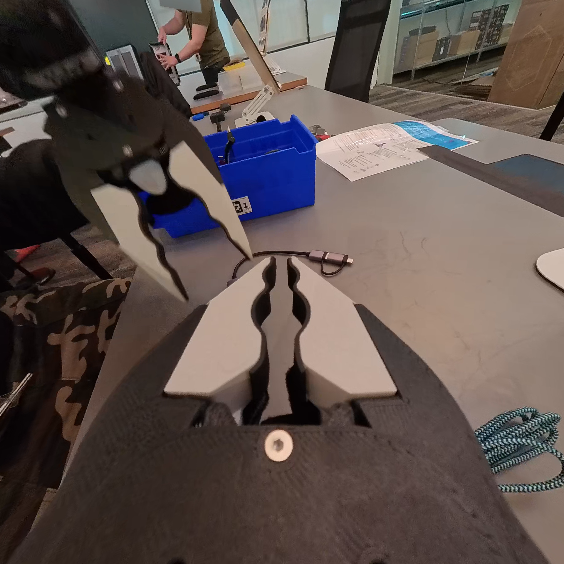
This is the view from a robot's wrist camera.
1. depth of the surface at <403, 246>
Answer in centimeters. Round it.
around 31 centimeters
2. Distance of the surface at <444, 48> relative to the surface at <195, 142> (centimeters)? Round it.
around 577 centimeters
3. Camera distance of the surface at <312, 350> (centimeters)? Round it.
around 8 centimeters
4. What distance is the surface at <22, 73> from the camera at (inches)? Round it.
around 5 inches
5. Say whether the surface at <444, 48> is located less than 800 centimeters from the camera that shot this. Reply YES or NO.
YES
